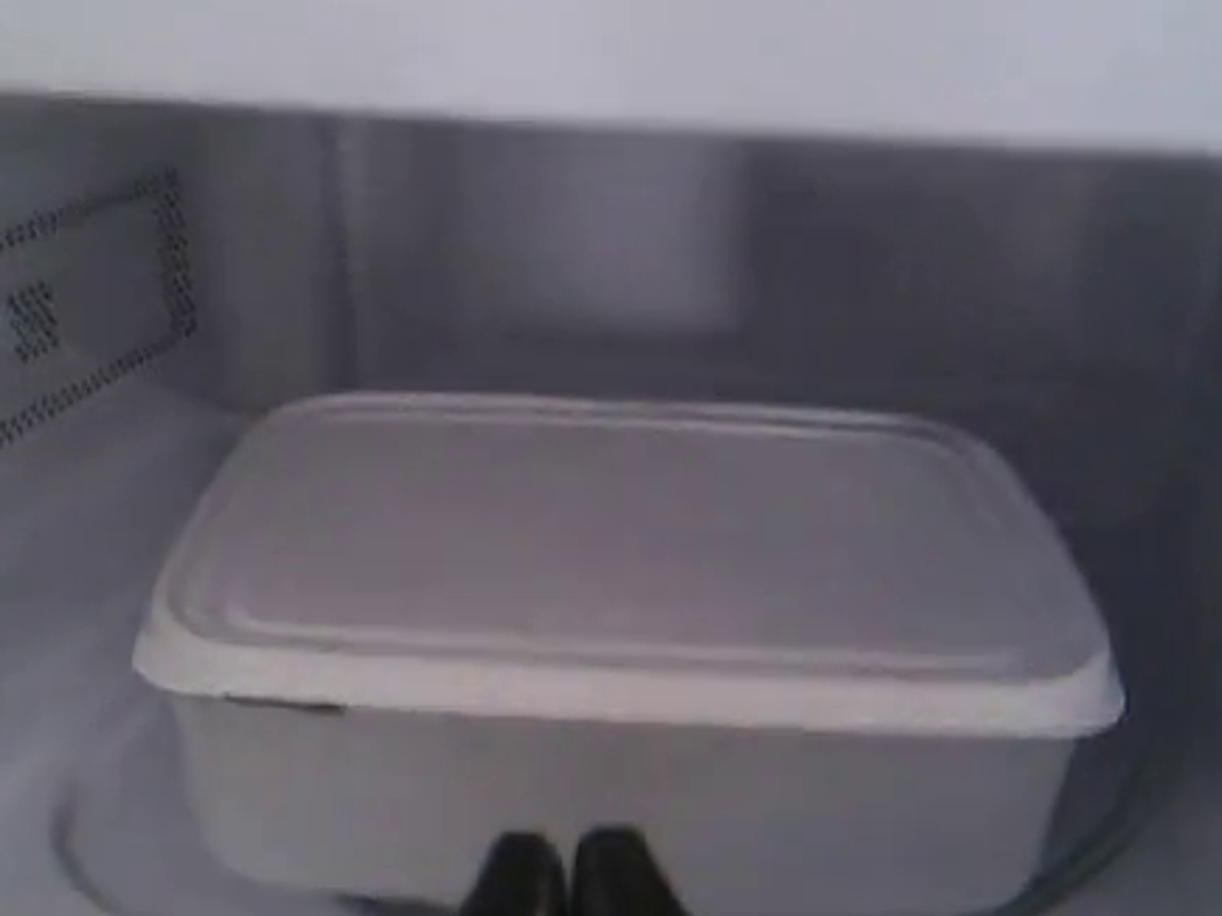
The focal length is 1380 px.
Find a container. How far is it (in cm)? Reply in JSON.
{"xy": [622, 546], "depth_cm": 29.5}
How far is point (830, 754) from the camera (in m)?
0.266
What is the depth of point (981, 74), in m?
0.150
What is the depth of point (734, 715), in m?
0.248
